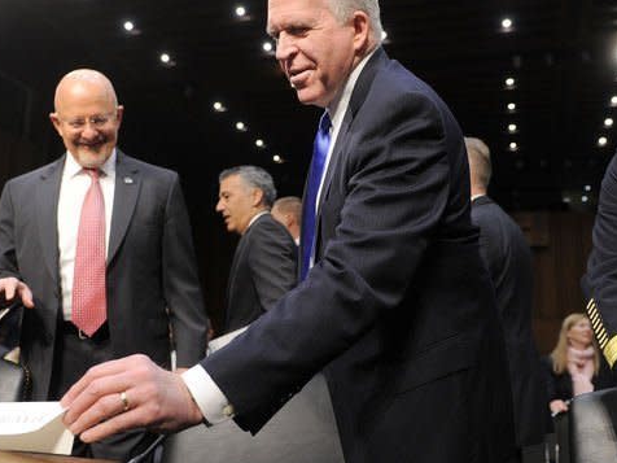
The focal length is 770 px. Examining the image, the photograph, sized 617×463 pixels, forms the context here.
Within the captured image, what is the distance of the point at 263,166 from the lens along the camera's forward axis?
518 inches

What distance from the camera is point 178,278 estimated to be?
2389mm

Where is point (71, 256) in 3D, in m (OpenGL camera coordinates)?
(-0.69, -0.07, -2.28)

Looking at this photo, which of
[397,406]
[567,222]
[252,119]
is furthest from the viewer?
[567,222]

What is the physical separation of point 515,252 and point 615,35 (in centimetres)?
622

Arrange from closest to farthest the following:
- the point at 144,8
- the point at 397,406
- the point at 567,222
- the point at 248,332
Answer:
the point at 248,332 < the point at 397,406 < the point at 144,8 < the point at 567,222

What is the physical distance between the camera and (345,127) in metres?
1.36

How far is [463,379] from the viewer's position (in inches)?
49.2

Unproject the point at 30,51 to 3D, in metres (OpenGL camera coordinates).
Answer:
(-3.16, 2.05, -8.82)

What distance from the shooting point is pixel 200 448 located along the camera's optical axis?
133cm

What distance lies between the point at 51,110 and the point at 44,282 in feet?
26.1

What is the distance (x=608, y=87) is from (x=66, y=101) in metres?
8.48

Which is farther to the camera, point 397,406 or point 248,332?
point 397,406

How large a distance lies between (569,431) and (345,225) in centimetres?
53

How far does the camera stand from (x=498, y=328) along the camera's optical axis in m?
1.36

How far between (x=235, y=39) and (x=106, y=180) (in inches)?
264

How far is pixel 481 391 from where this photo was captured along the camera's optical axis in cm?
127

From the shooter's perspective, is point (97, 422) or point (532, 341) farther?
point (532, 341)

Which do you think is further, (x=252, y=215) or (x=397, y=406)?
(x=252, y=215)

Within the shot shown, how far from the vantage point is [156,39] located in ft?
28.9

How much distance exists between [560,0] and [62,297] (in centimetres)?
677

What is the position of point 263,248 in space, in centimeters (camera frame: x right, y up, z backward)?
(-22, -8, -374)

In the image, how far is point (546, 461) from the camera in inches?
126
